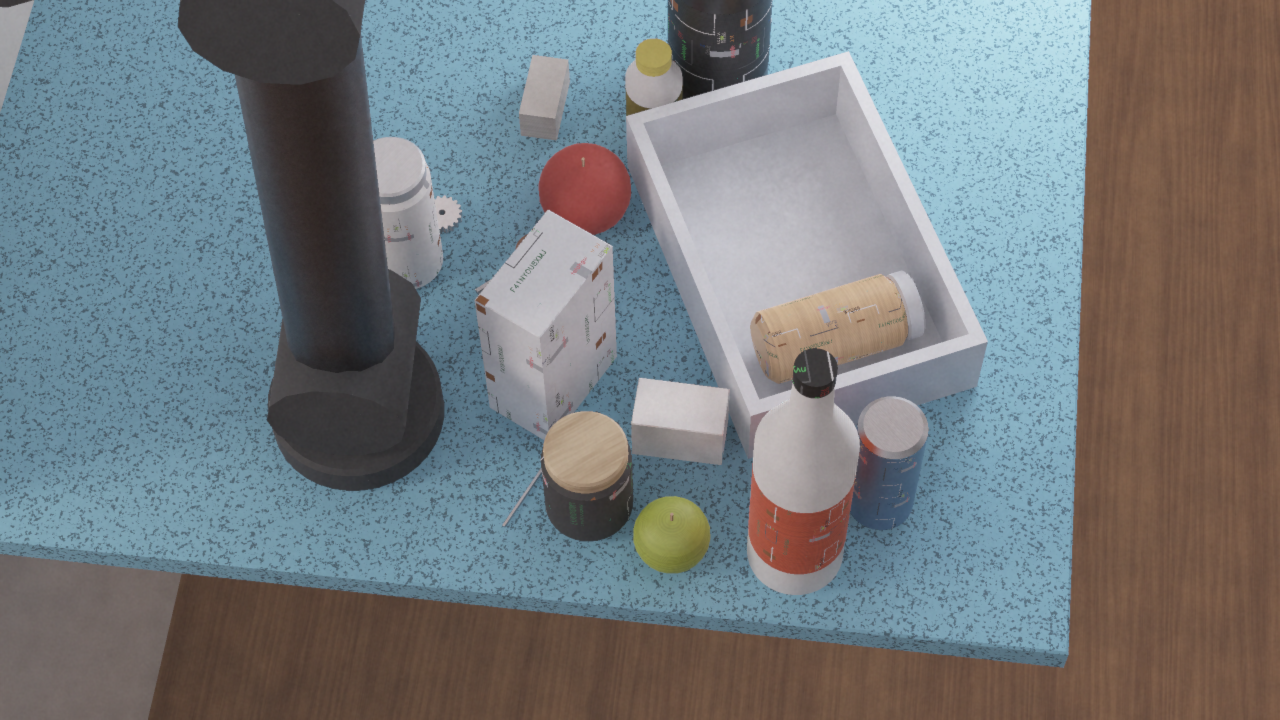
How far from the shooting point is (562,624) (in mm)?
2834

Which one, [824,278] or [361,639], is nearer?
[824,278]

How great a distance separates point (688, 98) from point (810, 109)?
0.121 metres

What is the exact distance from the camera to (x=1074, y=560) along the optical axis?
2.867m

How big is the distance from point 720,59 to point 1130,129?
1328 mm

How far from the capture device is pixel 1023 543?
6.127 ft

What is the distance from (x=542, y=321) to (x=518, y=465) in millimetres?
180

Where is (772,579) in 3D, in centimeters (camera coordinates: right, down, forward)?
(10.3, 17.0, 183.5)

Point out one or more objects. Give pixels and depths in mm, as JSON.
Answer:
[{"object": "jar", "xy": [587, 476], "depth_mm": 1788}, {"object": "bottle", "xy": [802, 482], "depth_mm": 1681}]

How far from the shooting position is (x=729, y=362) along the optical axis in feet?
6.115

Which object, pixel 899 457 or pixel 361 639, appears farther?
pixel 361 639

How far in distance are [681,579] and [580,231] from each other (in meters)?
0.286

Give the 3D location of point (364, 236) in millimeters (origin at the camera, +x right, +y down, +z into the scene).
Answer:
(-191, -86, 1637)

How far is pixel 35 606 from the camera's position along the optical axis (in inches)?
91.18

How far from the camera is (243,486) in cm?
189.9

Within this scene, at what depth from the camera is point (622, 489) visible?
181.4 centimetres

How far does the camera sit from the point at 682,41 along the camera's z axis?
6.507 feet
